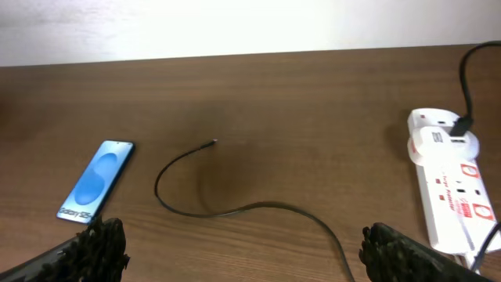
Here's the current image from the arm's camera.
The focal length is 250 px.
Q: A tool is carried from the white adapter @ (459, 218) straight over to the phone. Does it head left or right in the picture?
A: left
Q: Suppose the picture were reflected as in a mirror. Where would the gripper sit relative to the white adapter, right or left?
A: right
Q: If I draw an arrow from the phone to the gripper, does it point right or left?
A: right
